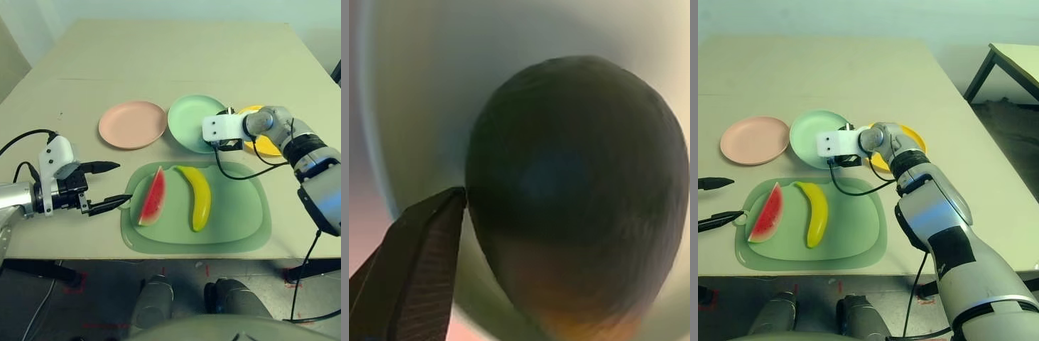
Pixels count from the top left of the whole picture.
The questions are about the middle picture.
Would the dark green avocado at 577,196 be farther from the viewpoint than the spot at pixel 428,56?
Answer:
no
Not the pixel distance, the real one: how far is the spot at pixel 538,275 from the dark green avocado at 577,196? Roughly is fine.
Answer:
2 cm
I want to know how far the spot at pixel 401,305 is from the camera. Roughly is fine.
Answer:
9 cm
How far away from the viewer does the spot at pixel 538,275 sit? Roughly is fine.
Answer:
11 cm
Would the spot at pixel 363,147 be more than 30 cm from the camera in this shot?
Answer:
no
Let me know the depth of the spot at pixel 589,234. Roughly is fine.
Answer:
11 cm
